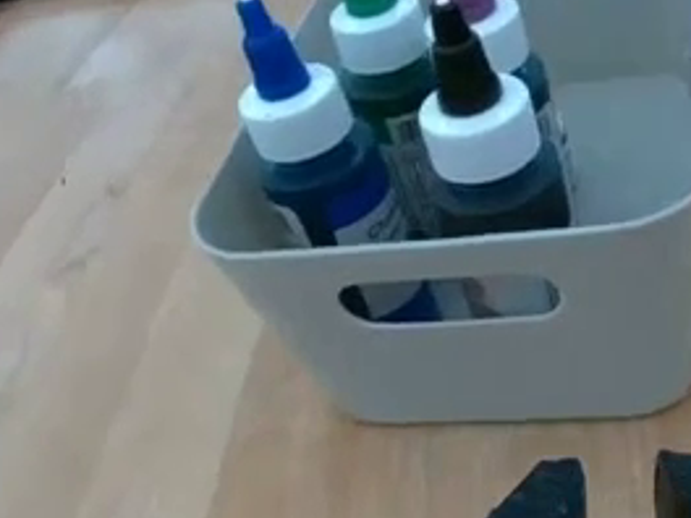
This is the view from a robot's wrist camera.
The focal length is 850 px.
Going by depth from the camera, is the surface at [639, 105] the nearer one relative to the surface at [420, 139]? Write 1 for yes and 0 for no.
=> 0
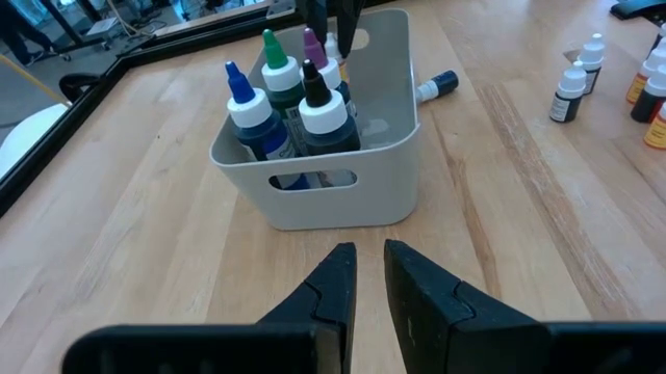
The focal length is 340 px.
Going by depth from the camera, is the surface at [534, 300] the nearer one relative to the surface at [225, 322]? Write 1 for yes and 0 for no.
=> 1
